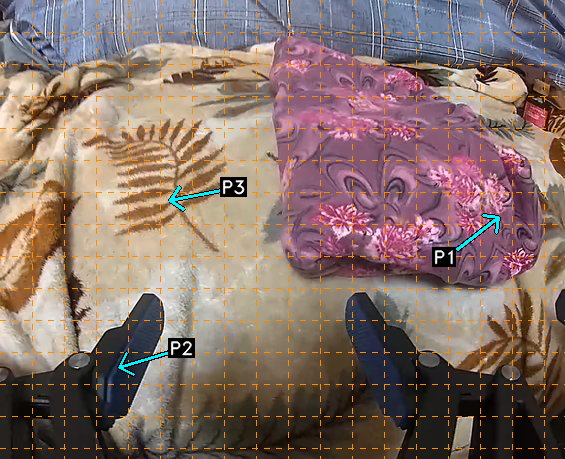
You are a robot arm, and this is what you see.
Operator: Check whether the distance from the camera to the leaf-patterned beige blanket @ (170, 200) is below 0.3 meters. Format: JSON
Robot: {"estimate": true}
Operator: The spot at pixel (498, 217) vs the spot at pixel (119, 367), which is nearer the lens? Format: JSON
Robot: {"estimate": "spot at pixel (119, 367)"}
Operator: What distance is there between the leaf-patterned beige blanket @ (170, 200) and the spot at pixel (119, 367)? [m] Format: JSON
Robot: {"estimate_m": 0.178}
